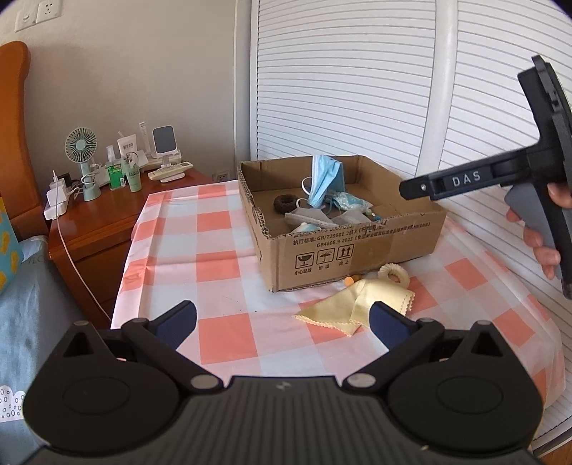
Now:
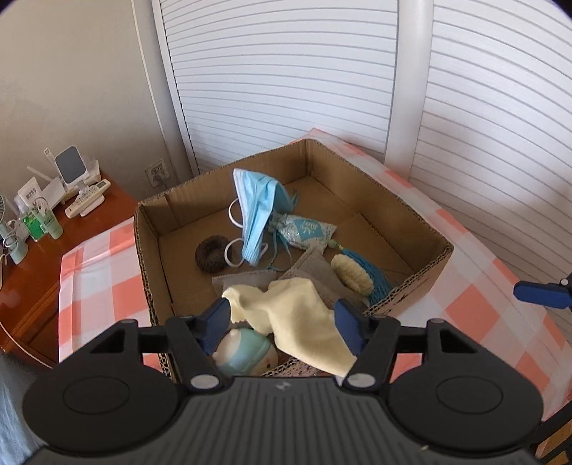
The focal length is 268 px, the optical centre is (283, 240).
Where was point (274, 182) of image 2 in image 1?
[339, 162]
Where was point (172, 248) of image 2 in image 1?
[254, 199]
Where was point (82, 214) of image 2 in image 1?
[162, 180]
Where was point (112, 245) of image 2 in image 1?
[201, 193]
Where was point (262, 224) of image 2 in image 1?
[327, 184]
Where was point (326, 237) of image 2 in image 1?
[365, 207]
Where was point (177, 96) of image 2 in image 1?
[255, 119]
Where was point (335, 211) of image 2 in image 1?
[372, 201]
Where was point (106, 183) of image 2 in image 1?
[189, 164]
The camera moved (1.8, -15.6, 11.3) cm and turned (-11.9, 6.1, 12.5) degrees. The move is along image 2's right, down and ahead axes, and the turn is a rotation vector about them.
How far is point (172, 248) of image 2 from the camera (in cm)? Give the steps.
Same point in image 1: (254, 199)
Lens distortion: too large to triangulate
Estimated depth ≈ 31.5 cm
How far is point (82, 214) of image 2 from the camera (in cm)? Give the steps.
Same point in image 1: (162, 180)
Lens distortion: too large to triangulate
Estimated depth ≈ 49.4 cm
